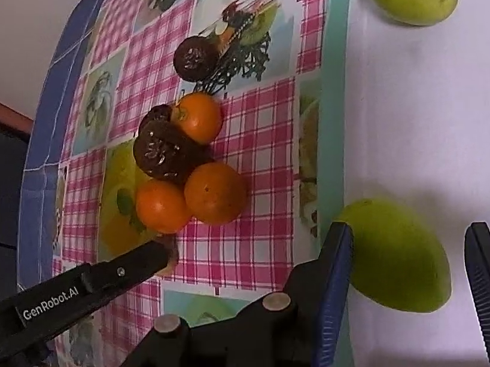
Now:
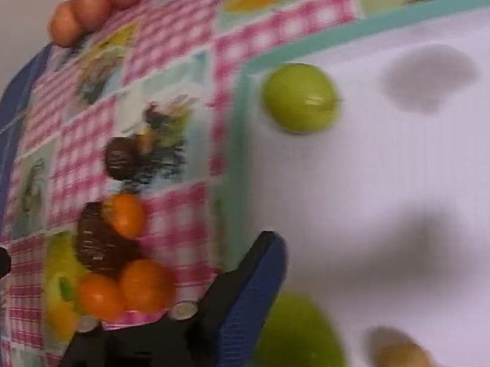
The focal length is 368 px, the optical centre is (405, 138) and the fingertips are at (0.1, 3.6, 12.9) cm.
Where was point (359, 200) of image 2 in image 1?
[477, 101]
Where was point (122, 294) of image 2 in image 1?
[187, 204]
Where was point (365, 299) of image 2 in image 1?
[478, 214]
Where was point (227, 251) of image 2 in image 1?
[315, 155]
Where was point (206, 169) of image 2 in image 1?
[293, 65]
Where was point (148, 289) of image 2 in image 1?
[218, 197]
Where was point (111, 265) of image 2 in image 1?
[176, 171]
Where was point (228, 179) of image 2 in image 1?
[320, 75]
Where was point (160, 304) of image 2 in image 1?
[230, 215]
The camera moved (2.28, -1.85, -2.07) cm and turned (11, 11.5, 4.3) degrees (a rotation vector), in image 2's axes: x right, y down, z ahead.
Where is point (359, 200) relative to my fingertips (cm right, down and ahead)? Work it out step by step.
In image 1: (477, 101)
Lens distortion: small
Corrected for the turn = (477, 101) rotated by (-11, -11.5, -4.3) degrees = (402, 170)
Shift in x = 402 − 359 = 43 px
Pixels from centre = 402 − 405 = -3 px
Depth = (focal length × move right − pixels from centre × move ahead) ÷ shift = (368 × 2.28 − (-3) × (-2.07)) ÷ 43 = (839.04 − 6.21) ÷ 43 = 832.83 ÷ 43 = 19.4 cm
Right of the camera = (x − centre x) × depth ÷ focal length = (359 − 405) × 19.4 ÷ 368 = -2.4 cm
Down from the camera = (y − centre y) × depth ÷ focal length = (200 − 138) × 19.4 ÷ 368 = 3.3 cm
From the fingertips = (right, down, depth) − fingertips = (-2.4, 3.3, 19.4) − (0.1, 3.6, 12.9) = (-2.5, -0.3, 6.5) cm
Between the fingers? no
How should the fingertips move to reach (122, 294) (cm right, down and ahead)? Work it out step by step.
In image 1: (187, 204)
Lens distortion: too large to triangulate
Depth ≈ 17.2 cm
Right of the camera ≈ -18.6 cm
Down from the camera ≈ 10.3 cm
From the fingertips = (right, down, depth) − fingertips = (-18.6, 10.3, 17.2) − (0.1, 3.6, 12.9) = (-18.7, 6.7, 4.3) cm
Between the fingers? no
